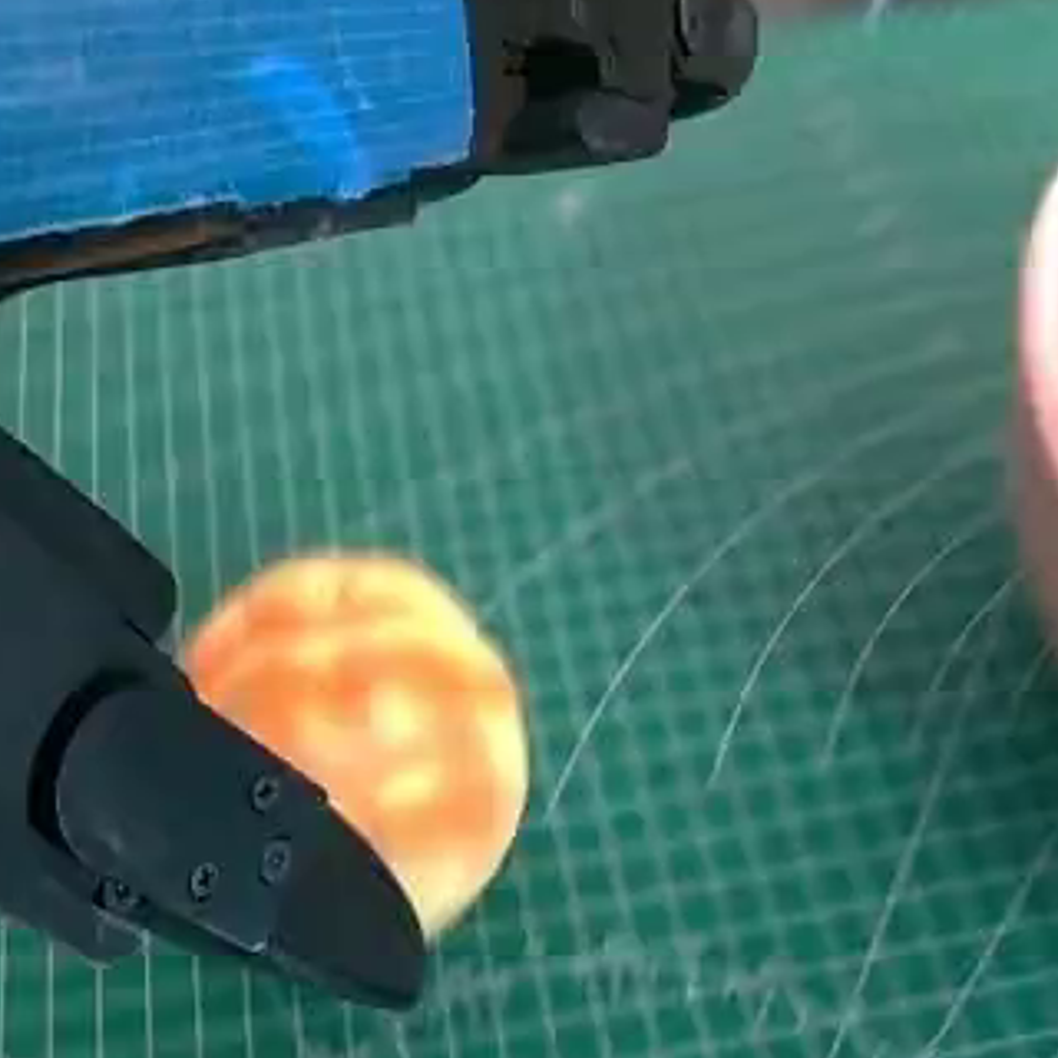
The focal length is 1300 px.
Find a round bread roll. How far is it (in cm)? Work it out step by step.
Position in the image: (348, 662)
Edge pixels: (258, 573), (510, 840)
Size in pixels = sqrt((510 - 258)**2 + (840 - 573)**2) = 367 px
Physical size ~ 7.1 cm
Distance from the camera = focal length * physical size / size in pixels = 1300 * 7.1 / 367 = 25.1 cm
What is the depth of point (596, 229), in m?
0.36
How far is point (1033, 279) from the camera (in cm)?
22.6
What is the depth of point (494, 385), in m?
0.33
